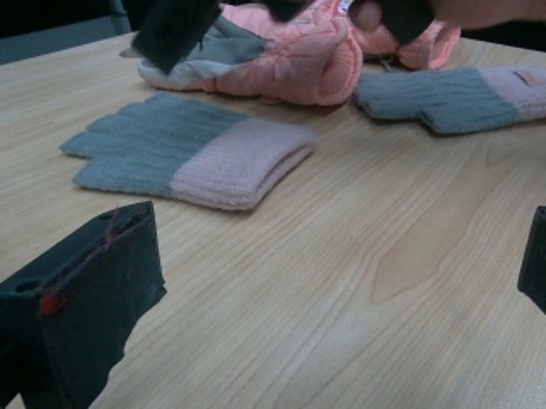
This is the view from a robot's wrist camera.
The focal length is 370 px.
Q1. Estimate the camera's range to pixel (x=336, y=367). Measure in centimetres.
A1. Approximately 12.9 cm.

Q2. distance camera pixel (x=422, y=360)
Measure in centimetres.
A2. Approximately 12.7 cm.

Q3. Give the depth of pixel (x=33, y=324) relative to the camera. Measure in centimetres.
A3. Approximately 5.7 cm.

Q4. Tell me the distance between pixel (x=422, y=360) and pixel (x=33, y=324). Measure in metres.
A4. Approximately 0.119 m.

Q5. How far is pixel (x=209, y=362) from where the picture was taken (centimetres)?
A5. Approximately 13.6 cm.

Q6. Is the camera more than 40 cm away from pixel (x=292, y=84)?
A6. No.

